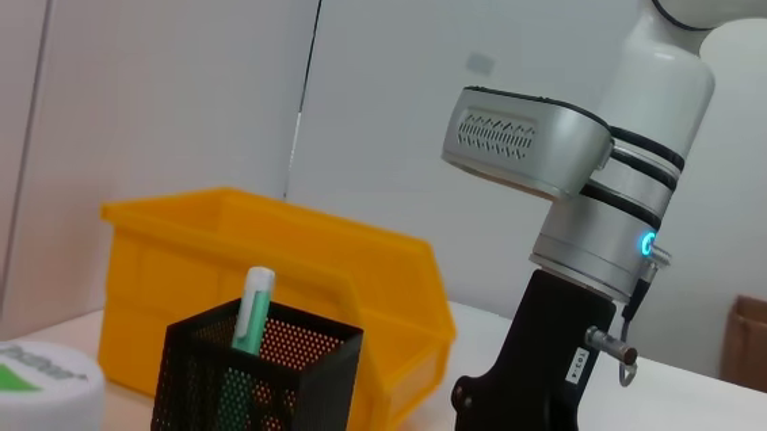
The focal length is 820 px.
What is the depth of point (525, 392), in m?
0.501
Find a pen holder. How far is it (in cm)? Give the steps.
Pixel: (214, 386)
Opposite edges: (161, 365), (357, 365)
Span in the image = 357 − 161 = 196 px
Actual span ≈ 9.3 cm
Depth = focal length × actual span ÷ span in the image = 820 × 9.3 ÷ 196 = 38.9 cm
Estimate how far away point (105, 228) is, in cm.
67.2
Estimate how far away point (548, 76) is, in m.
0.910
